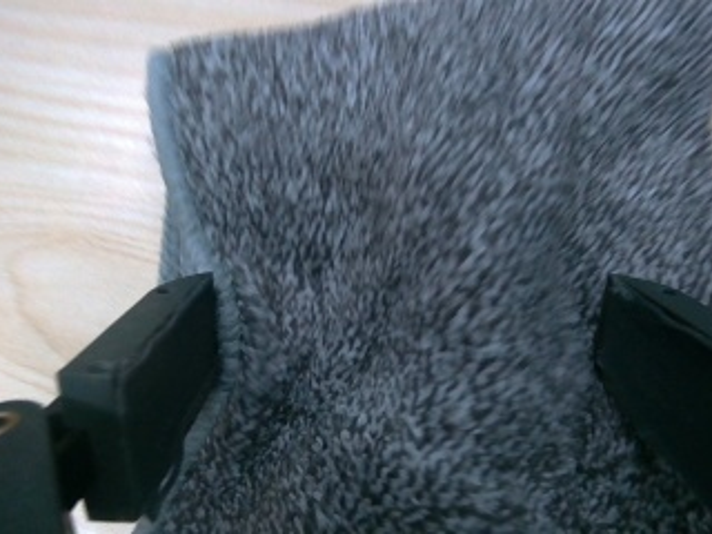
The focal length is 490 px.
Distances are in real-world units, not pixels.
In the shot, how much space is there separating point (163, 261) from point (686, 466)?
106 mm

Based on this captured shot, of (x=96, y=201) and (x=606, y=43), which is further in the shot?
(x=96, y=201)

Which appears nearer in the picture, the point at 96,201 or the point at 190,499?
the point at 190,499

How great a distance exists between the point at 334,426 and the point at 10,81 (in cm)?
14.6

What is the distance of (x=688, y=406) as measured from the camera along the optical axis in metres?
0.067

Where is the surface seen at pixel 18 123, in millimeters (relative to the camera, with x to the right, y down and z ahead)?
(-99, -42, 142)

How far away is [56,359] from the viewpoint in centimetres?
11.7

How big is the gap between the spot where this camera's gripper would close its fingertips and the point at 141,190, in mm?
76

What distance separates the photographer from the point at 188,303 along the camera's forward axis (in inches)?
3.13

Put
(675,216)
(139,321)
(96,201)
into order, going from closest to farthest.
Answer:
1. (139,321)
2. (675,216)
3. (96,201)

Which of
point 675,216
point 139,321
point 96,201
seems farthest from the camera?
point 96,201

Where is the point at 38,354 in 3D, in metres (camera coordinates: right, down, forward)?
(-0.077, 0.021, 0.118)

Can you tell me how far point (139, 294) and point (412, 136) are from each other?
0.253 feet

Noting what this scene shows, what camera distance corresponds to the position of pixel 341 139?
98 mm

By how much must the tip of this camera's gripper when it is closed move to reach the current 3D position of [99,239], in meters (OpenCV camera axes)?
(-0.078, -0.014, 0.015)

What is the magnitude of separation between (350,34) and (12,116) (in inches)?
4.22

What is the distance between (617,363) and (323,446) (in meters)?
0.053

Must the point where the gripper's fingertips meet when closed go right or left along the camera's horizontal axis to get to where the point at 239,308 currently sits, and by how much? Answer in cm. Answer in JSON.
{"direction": "left", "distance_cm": 3.3}

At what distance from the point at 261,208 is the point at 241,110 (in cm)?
2.2

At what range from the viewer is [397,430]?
0.083 meters

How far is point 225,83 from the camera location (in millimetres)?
103

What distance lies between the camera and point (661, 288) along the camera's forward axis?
0.264 feet

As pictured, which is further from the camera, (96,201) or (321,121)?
(96,201)

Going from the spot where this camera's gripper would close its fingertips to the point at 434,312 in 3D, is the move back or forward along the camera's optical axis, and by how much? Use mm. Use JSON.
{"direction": "back", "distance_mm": 23}

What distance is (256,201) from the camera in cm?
9.7

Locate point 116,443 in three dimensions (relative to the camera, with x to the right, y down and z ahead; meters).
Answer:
(-0.031, 0.023, 0.062)

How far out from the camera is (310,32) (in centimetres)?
10.7
